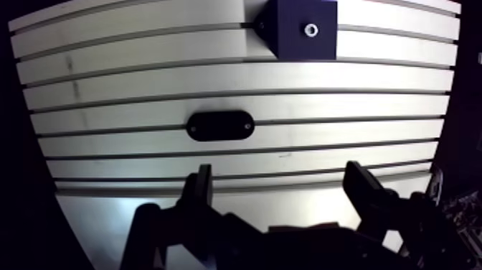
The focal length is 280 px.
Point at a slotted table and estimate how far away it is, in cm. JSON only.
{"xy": [345, 75], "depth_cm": 39.0}
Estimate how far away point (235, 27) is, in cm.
36.5
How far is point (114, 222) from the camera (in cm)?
51.0
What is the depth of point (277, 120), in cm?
43.0
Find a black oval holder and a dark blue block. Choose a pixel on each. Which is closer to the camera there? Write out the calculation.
Black oval holder: pixel (219, 126), depth ≈ 41.6 cm
Dark blue block: pixel (287, 40), depth ≈ 30.2 cm
Compare the depths: 30.2 < 41.6
Answer: dark blue block
